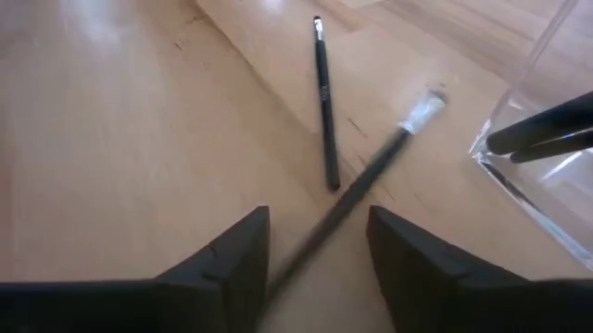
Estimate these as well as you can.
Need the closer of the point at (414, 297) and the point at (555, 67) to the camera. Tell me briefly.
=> Going with the point at (414, 297).
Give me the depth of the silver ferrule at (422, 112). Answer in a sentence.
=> It's about 14.9cm away.
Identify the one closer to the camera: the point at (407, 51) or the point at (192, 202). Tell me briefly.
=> The point at (192, 202), I think.
